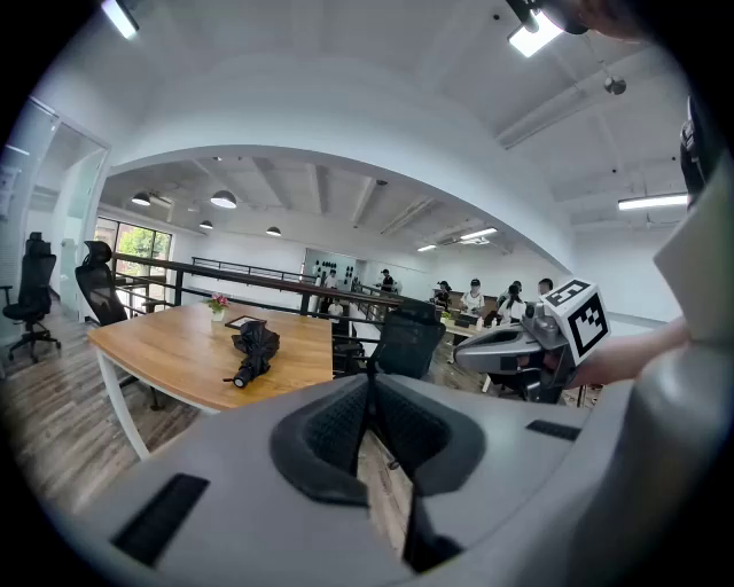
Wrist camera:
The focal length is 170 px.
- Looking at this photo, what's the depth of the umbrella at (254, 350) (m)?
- 0.509 meters.
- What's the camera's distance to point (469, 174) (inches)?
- 60.6 inches.
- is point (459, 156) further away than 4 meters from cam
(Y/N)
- N.
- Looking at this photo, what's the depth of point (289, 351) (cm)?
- 67.9 centimeters.
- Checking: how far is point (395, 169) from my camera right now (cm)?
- 138.0 centimeters.
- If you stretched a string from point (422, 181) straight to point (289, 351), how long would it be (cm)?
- 173.1 centimeters.
